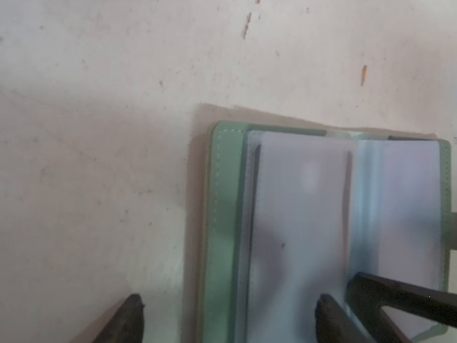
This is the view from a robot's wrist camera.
- Suppose the arm on whichever side of the frame is closer handles the card holder at (401, 203). Is that the left-side arm?
- no
- Hooking the card holder at (401, 203) and towing it rightward across the picture would take it which way, toward the centre or away from the centre?
- away from the centre
